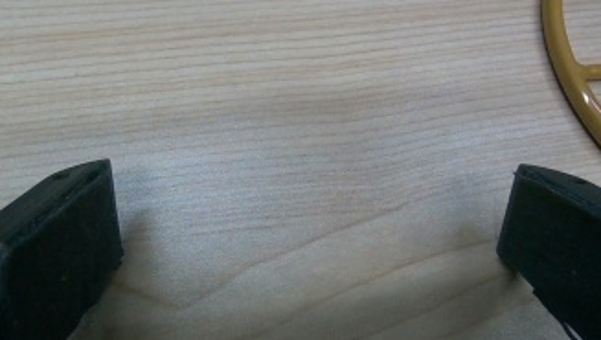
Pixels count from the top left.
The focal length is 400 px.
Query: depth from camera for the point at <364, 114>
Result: About 14.9 cm.
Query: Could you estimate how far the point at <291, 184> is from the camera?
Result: About 13.6 cm.
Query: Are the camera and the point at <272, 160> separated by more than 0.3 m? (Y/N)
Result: N.
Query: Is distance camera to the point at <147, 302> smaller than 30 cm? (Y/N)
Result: Y.
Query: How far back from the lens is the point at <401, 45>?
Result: About 16.2 cm.
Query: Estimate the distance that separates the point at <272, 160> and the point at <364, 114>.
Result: About 3.9 cm.
